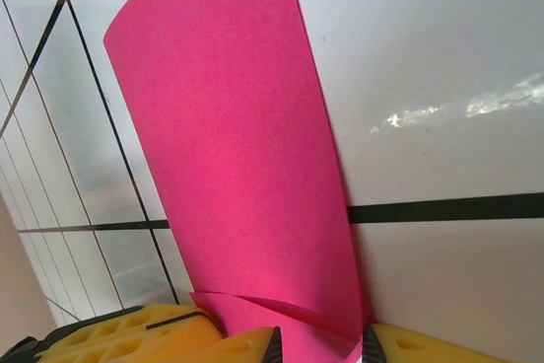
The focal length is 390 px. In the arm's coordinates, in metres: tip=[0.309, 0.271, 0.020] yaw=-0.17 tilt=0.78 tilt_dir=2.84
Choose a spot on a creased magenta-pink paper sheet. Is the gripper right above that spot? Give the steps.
Creased magenta-pink paper sheet: pixel (209, 49)
Where the gripper would land: (344, 329)
Gap right in the image ≈ -0.044 m
Gap up in the image ≈ 0.067 m
Image right, in the arm's axes = (cos(yaw), sin(yaw)) = (cos(-0.17), sin(-0.17)) = (0.986, -0.169)
Image up, in the arm's axes = (-sin(yaw), cos(yaw)) = (0.169, 0.986)
Move = gap right × image right + gap up × image up = -0.044 × (0.986, -0.169) + 0.067 × (0.169, 0.986) = (-0.032, 0.073) m
Target = tip + move = (0.309, 0.271) + (-0.032, 0.073) = (0.277, 0.344) m
Length of the move = √((-0.032)² + 0.073²) = 0.080 m
Lined up (within 0.02 m)? 0.080 ≥ 0.02, so no
